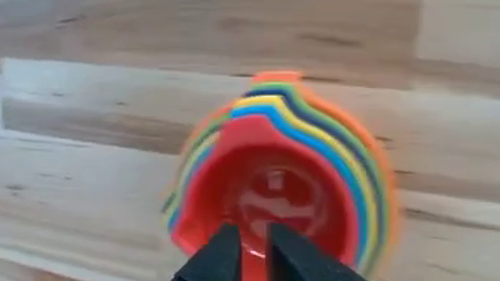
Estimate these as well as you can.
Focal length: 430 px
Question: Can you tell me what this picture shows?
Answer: A nested stack of brightly coloured cups or bowls sits on a wood-look surface, with dark gripper fingers at the bottom edge.

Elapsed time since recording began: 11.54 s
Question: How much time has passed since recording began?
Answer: 11.54 s

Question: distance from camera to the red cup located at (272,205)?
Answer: 15.4 cm

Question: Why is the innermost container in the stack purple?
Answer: It's not purple; it's red.

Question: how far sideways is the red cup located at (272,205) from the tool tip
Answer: right: 1.0 cm

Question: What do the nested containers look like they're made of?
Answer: Plastic, by the look of it

